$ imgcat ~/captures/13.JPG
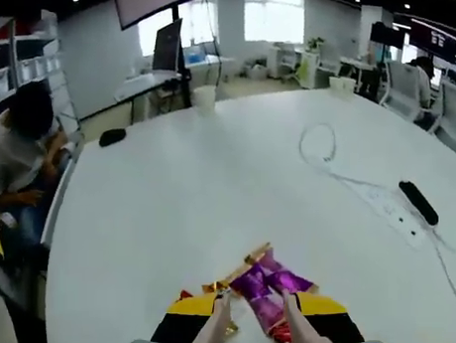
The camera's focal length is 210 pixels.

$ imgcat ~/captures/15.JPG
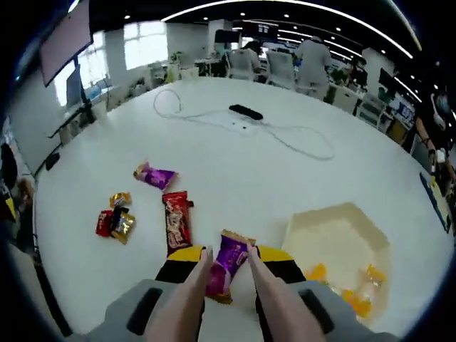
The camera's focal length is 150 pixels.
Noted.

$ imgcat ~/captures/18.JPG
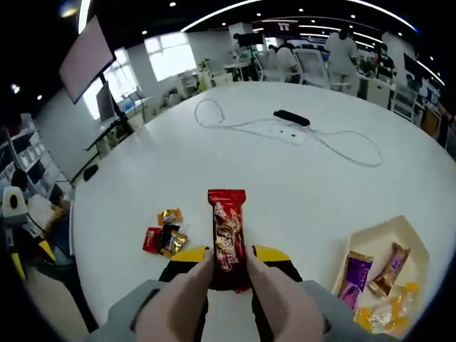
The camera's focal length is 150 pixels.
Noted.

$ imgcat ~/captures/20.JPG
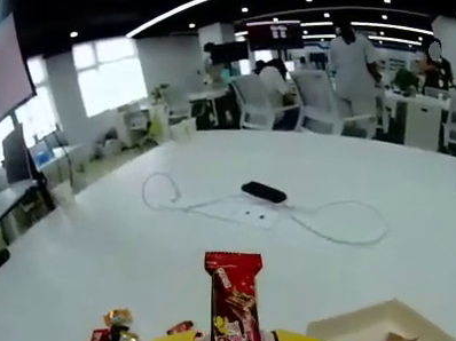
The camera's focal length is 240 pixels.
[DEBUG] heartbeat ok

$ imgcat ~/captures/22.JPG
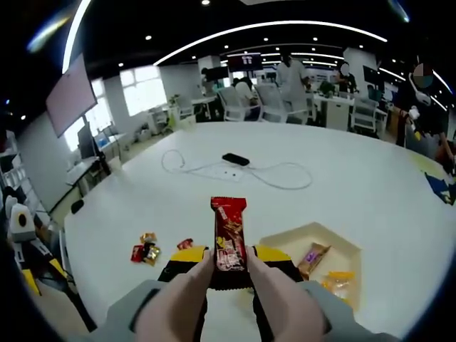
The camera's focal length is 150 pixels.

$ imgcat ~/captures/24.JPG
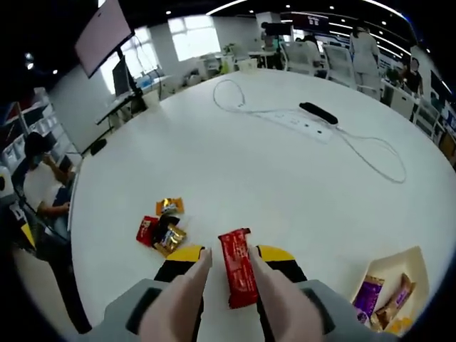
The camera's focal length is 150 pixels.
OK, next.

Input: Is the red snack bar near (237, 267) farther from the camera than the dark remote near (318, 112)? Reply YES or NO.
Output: NO
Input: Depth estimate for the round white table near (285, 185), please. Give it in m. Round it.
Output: 0.20 meters
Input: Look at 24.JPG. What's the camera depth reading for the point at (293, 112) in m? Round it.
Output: 0.33 meters
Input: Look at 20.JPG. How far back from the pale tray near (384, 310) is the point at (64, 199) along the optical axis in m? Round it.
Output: 0.48 meters
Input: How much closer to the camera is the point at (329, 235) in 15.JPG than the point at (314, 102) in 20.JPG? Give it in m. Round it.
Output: 1.52 meters
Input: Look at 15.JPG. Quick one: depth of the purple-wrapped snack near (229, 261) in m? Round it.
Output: 0.14 meters
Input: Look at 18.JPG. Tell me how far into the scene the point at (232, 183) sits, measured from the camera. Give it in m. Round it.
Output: 0.26 meters
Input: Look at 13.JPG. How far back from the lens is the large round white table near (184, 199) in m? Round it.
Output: 0.35 meters
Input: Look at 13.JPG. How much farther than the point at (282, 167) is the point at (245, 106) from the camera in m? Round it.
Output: 0.30 meters
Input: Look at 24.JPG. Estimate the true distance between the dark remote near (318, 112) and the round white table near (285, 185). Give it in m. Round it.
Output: 0.23 meters
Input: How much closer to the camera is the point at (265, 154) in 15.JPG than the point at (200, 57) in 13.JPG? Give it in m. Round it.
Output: 1.93 meters
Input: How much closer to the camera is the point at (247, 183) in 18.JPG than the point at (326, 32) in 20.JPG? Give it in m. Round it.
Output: 4.93 meters
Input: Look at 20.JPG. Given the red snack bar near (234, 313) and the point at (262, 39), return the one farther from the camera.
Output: the point at (262, 39)
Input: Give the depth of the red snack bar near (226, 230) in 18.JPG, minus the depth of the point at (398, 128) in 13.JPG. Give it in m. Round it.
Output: -0.43 meters
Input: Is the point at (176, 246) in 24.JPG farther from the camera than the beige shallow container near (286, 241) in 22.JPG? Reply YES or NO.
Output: NO
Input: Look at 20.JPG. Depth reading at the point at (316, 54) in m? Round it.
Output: 5.52 meters
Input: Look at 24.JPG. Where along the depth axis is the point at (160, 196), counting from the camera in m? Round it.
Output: 0.23 meters
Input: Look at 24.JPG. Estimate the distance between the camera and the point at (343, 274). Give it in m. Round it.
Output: 0.10 meters
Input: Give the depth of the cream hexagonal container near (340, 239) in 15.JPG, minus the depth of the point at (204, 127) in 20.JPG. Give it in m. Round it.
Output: -3.69 meters
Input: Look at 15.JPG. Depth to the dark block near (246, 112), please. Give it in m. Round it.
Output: 0.40 meters
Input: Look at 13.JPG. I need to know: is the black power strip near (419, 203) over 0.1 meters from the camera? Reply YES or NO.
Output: YES
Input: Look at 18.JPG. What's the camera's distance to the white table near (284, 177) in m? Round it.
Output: 0.24 meters
